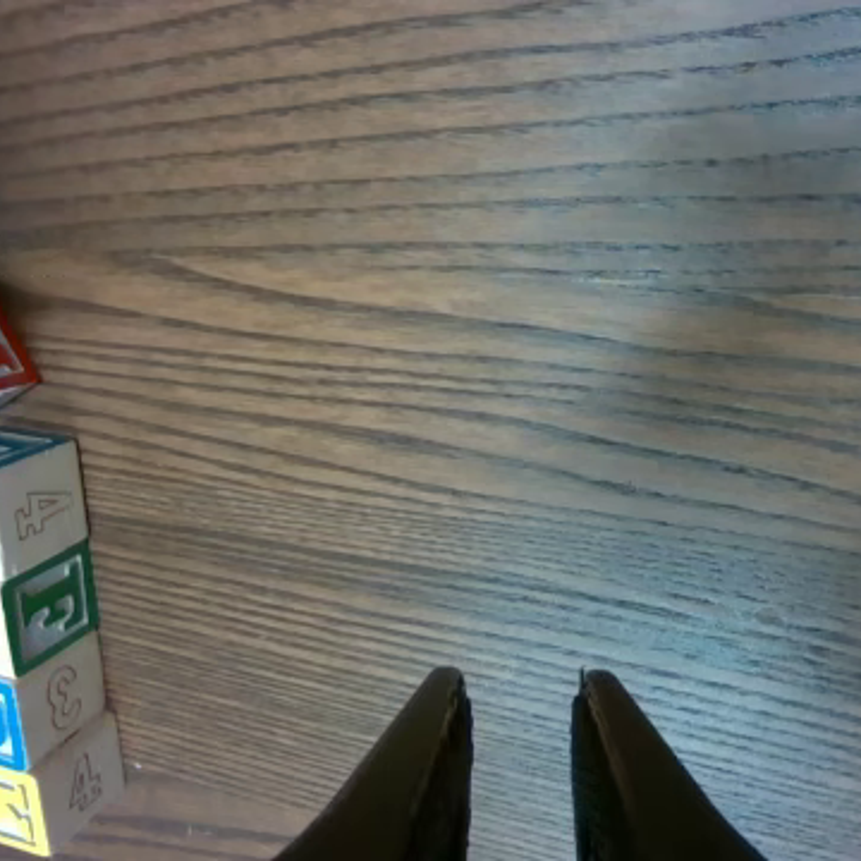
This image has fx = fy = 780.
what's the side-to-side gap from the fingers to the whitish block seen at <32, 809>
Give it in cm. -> left: 14.0
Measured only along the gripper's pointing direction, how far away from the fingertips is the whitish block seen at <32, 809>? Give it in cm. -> 8.2
